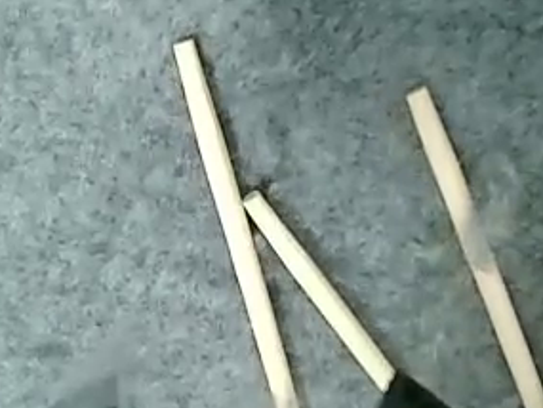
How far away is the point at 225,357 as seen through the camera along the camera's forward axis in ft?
0.672

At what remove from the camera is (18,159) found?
18.3 centimetres

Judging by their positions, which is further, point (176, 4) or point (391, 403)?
point (176, 4)

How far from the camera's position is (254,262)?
19.2 centimetres

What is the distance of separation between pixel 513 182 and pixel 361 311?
0.145 ft

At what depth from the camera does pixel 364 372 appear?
0.211 metres

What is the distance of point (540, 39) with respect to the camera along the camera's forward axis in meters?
0.188

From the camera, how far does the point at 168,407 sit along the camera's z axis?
20.8 cm

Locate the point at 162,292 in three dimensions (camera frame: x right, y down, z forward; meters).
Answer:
(-0.025, 0.020, 0.197)

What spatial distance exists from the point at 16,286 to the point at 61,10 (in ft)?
0.207

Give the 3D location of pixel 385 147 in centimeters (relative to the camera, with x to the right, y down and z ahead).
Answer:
(2.5, -1.2, 19.1)

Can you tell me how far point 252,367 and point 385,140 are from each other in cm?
6.2

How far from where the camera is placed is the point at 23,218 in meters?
0.187

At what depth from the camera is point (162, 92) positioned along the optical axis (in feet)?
0.595

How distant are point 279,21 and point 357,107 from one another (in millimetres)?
25

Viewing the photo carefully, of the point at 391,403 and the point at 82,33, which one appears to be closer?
the point at 391,403

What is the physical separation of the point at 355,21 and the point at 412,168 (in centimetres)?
3.5

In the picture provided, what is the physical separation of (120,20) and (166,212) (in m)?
0.042

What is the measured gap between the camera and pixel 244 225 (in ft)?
0.618

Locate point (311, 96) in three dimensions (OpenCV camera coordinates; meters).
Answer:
(0.008, -0.023, 0.185)
